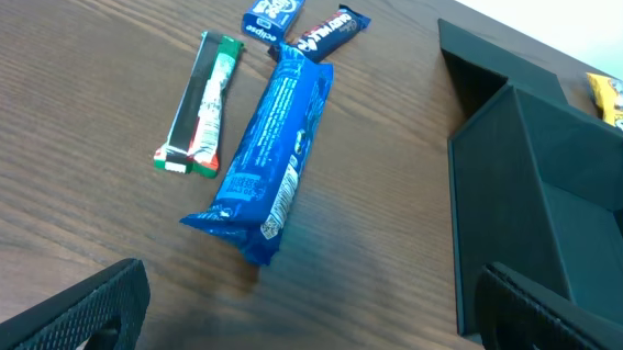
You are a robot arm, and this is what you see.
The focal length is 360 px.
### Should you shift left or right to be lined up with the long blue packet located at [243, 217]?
Left.

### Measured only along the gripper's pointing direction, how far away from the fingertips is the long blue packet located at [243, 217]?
About 8 cm.

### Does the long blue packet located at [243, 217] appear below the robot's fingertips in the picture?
No.

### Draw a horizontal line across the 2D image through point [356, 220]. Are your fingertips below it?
Yes.

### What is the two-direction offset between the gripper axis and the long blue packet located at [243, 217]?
3 cm left, then 4 cm down.

